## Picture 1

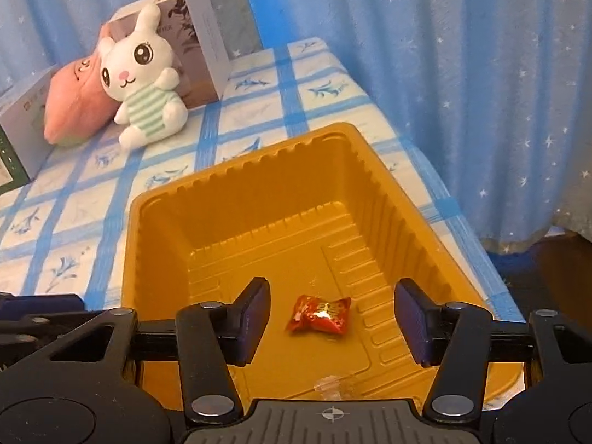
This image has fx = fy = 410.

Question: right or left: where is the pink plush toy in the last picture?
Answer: left

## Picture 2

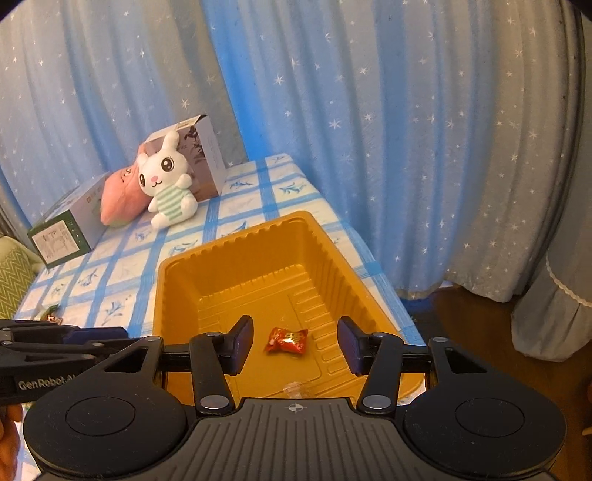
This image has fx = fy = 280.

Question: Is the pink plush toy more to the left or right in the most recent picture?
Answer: left

